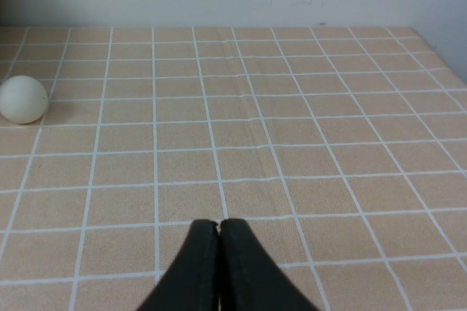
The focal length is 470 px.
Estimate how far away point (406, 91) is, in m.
0.458
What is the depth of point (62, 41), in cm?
53.8
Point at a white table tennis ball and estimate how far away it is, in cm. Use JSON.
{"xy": [22, 97], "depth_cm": 39.1}
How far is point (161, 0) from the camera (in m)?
0.553
